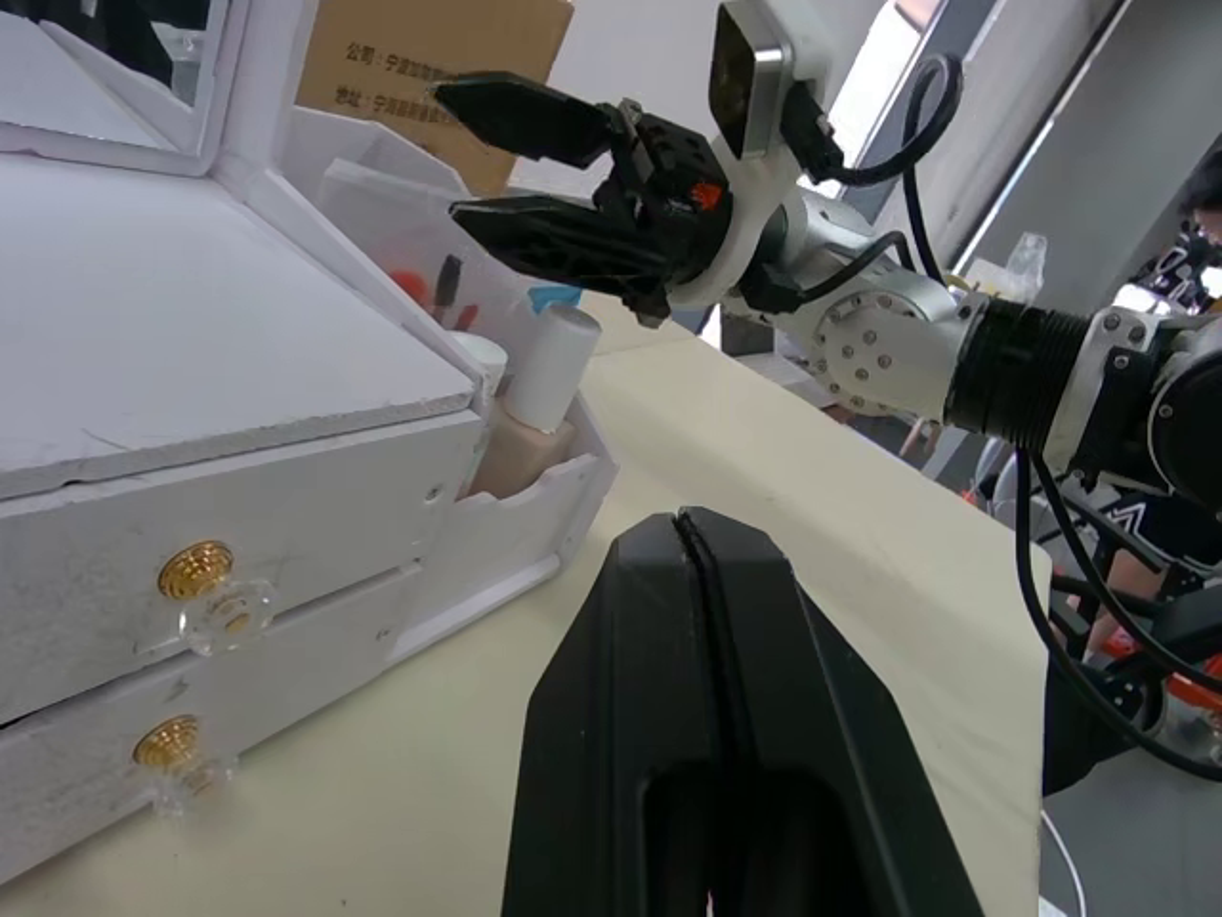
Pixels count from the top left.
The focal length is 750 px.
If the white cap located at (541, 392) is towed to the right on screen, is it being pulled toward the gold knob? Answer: no
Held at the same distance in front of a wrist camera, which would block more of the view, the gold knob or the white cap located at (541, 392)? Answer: the white cap
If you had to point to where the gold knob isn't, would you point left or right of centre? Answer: right
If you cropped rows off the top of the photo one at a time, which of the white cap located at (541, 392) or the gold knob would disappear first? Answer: the white cap
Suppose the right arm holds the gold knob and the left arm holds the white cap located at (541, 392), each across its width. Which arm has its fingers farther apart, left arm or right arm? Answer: left arm
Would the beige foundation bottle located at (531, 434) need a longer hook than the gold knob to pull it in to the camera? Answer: yes
